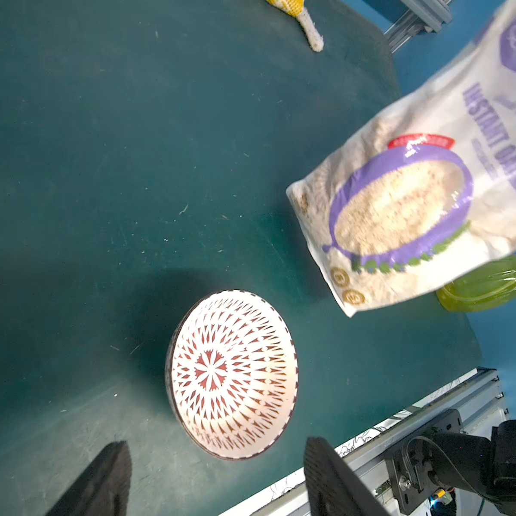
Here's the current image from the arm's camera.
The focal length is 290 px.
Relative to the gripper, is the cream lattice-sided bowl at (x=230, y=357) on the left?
No.
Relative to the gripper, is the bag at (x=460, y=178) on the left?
No.
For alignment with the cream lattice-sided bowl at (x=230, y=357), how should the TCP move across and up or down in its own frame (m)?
Go 0.010 m right and 0.086 m down.
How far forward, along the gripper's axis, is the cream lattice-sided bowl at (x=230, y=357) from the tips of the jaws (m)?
Something like 0.134 m.
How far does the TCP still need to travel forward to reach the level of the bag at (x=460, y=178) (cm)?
Around 16.6 cm to go.
